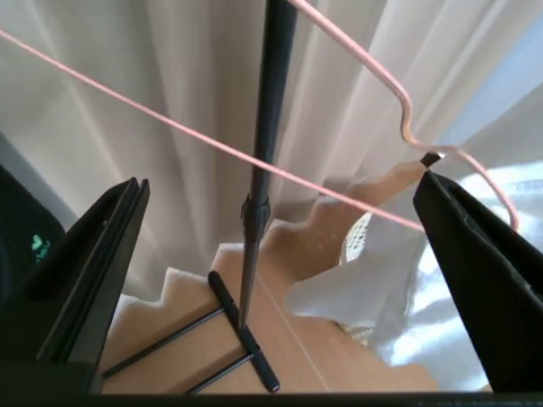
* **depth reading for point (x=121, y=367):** 105.9 centimetres.
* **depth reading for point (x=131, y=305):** 115.9 centimetres.
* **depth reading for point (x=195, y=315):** 116.3 centimetres.
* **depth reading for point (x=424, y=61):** 81.8 centimetres.
